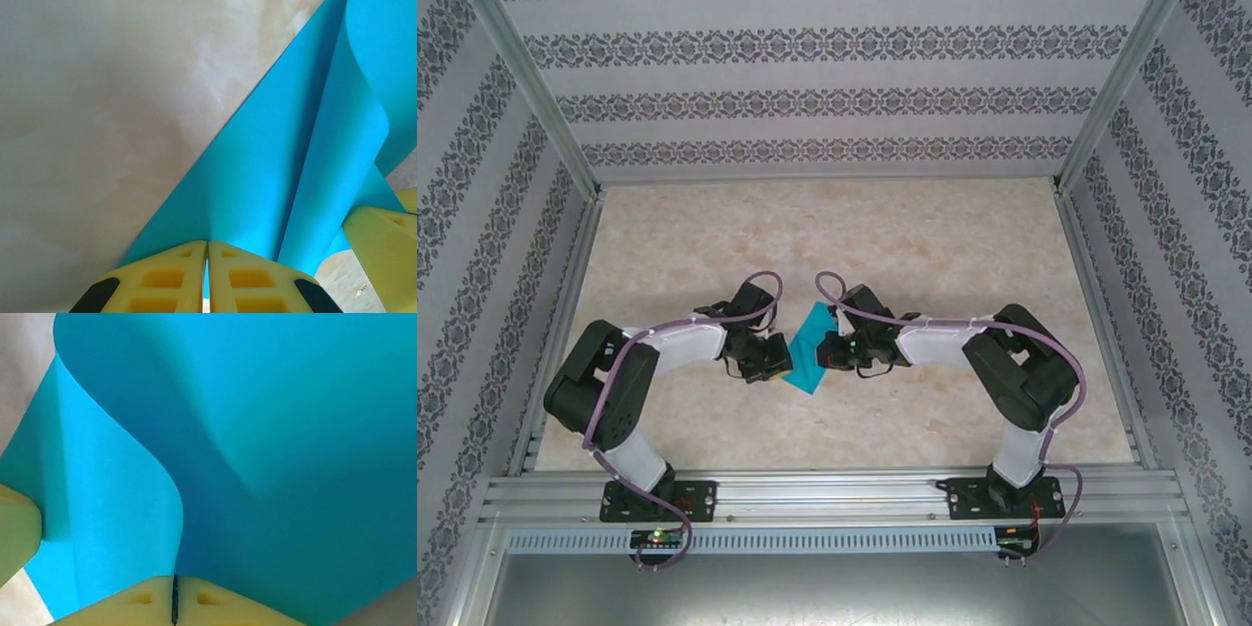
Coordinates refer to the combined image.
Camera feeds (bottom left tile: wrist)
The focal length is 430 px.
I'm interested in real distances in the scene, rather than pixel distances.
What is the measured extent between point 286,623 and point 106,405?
0.066 metres

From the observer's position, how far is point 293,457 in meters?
0.083

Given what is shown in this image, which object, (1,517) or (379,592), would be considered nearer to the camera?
(379,592)

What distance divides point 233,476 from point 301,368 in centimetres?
2.6

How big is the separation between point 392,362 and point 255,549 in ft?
0.145

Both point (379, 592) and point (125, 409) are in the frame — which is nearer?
point (379, 592)

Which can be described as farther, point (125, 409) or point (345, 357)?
point (125, 409)

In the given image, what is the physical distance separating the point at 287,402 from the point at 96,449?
0.054 metres

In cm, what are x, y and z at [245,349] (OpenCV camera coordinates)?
(0.7, -2.4, 8.4)

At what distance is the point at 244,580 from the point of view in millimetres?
94

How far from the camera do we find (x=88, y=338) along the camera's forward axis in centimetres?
10.6

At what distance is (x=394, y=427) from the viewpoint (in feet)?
0.241

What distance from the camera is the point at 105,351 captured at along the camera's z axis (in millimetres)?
104

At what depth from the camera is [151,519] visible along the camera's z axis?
10.5 cm

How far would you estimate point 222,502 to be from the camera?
0.093 metres

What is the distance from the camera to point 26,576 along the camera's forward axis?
0.150 metres

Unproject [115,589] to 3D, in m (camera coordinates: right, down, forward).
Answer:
(-0.025, 0.032, 0.114)
